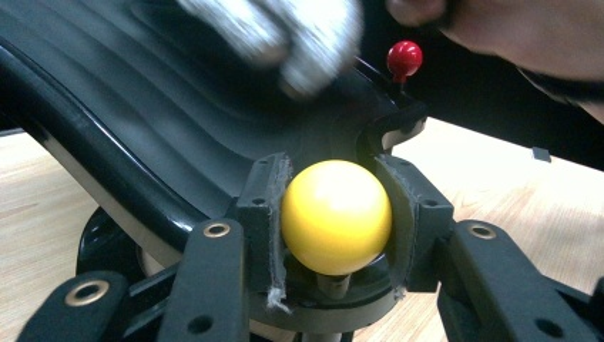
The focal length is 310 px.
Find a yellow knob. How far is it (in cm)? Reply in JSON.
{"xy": [336, 215], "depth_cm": 8.3}
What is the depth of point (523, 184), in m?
0.381
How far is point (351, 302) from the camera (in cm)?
10.3
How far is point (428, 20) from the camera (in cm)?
18.1
